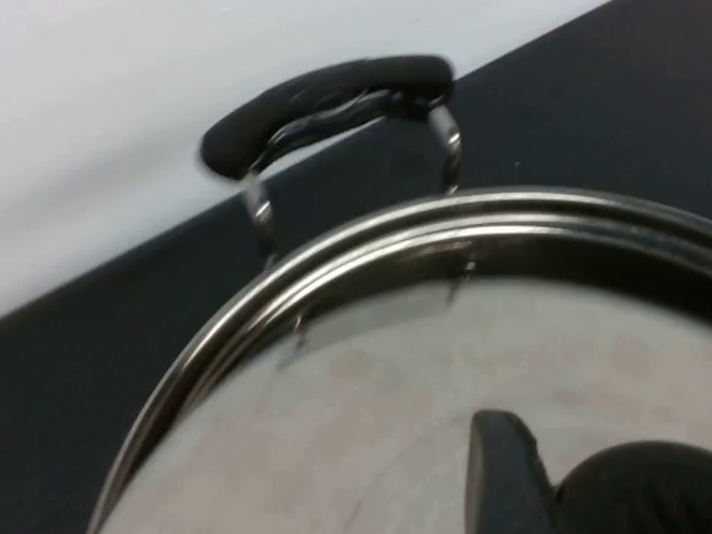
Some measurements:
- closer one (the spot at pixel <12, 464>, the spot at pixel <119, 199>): The spot at pixel <12, 464>.
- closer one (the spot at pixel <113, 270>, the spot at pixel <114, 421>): The spot at pixel <114, 421>.
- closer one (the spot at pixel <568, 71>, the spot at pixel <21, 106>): The spot at pixel <21, 106>.
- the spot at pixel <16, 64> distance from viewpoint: 31 cm.
